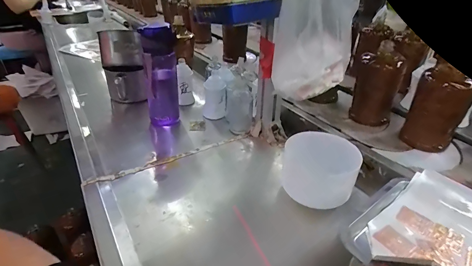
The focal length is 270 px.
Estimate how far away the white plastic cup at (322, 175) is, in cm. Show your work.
Edges: (282, 163), (362, 163)
Physical span ≈ 13.7 cm
Span in pixels = 362 - 282 = 80 px
Depth = focal length × physical span / span in pixels = 270 × 13.7 / 80 = 46.2 cm
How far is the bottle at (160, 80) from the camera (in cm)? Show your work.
Edges: (154, 23), (169, 125)
Physical span ≈ 23.7 cm
Span in pixels = √((169 - 154)² + (125 - 23)²) = 103 px
Depth = focal length × physical span / span in pixels = 270 × 23.7 / 103 = 62.1 cm
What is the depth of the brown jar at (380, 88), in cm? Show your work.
Edges: (389, 39), (365, 125)
Physical span ≈ 19.8 cm
Span in pixels = √((389 - 365)² + (125 - 39)²) = 89 px
Depth = focal length × physical span / span in pixels = 270 × 19.8 / 89 = 60.1 cm
